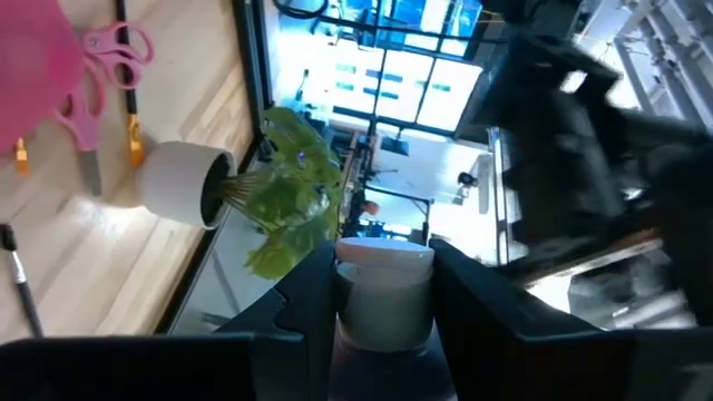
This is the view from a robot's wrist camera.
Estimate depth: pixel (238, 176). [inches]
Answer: Estimated at 16.5 in.
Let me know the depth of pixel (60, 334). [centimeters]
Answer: Roughly 34.3 cm.
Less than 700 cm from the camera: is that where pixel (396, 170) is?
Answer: Yep
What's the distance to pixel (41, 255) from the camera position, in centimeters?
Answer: Close to 30.2 cm.
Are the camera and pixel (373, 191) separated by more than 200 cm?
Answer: Yep
